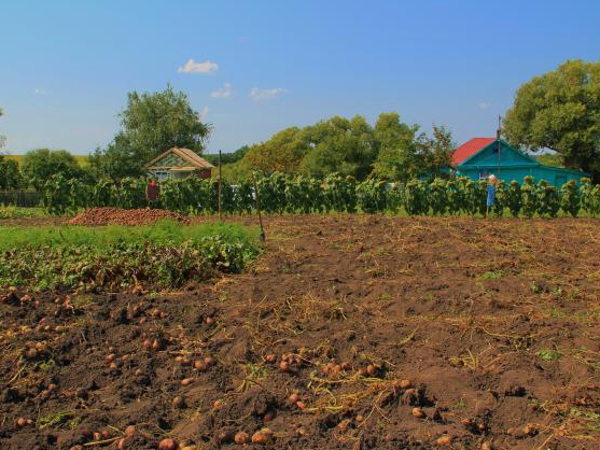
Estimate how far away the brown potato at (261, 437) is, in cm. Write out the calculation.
Opposite edges: (251, 436), (273, 436)
True span ≈ 13.0 cm
Span in the image = 273 - 251 = 22 px
Focal length ≈ 580 px
Depth = focal length * true span / span in the image = 580 * 13.0 / 22 = 342.7 cm
